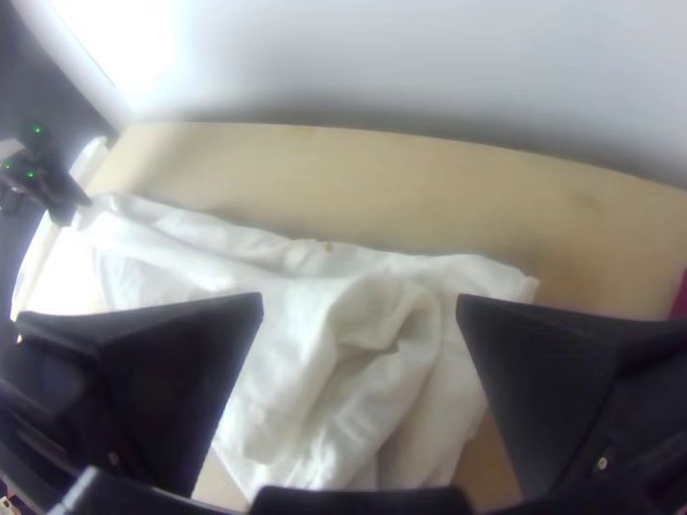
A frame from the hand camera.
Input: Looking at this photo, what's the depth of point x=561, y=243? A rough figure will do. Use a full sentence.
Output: The z-distance from the camera to point x=561, y=243 is 21 cm.
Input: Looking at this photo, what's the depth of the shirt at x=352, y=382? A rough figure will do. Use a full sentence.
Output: Looking through the camera, the shirt at x=352, y=382 is about 17 cm away.
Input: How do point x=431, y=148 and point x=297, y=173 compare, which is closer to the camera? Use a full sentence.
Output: In the depth comparison of point x=431, y=148 and point x=297, y=173, the closer one is point x=431, y=148.
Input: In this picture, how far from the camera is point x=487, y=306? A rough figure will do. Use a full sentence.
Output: Measured from the camera, point x=487, y=306 is 9 cm away.
